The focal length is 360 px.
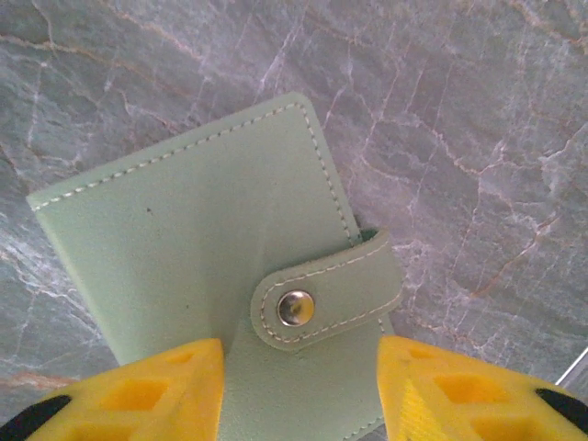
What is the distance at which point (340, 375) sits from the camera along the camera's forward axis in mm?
110

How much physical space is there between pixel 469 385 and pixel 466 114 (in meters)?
0.083

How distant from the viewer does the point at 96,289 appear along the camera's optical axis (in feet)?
0.294

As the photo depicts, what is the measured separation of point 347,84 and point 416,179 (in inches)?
1.48

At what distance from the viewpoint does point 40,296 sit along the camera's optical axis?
0.347 feet

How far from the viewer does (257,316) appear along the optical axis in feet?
0.309

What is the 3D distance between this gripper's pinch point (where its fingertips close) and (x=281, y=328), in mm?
8

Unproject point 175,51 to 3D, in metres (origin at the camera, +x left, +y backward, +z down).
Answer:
(0.034, -0.100, -0.046)

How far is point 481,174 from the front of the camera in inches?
4.71

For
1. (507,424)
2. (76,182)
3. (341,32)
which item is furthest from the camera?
(341,32)

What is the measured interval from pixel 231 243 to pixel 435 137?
0.072m

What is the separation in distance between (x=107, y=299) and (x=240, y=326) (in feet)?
0.114

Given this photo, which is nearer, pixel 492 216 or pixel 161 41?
pixel 161 41

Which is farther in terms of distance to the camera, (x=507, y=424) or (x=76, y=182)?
(x=76, y=182)

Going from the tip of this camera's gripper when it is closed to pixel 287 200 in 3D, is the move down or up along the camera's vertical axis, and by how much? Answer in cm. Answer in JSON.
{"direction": "up", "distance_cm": 4.0}

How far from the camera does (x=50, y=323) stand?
0.352 feet

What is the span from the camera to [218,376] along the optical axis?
0.287 ft

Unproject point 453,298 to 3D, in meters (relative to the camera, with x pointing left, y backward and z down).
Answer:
(-0.055, -0.126, 0.028)

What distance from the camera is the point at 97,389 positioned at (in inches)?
2.63

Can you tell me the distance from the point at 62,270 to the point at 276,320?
0.066 metres

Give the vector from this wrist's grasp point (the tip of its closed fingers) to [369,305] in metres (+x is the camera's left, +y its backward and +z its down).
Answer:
(-0.020, -0.008, -0.010)

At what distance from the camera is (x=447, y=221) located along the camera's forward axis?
0.121 metres

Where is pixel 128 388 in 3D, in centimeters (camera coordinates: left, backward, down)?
(3.4, -7.1, 3.4)

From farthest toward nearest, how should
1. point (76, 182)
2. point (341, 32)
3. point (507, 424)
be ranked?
point (341, 32) > point (76, 182) > point (507, 424)

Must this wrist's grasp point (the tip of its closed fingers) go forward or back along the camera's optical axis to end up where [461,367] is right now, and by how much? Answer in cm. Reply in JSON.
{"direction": "back", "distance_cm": 2.2}

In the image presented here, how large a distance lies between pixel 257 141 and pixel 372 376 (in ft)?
0.264

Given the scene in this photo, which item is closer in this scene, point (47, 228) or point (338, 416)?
point (47, 228)
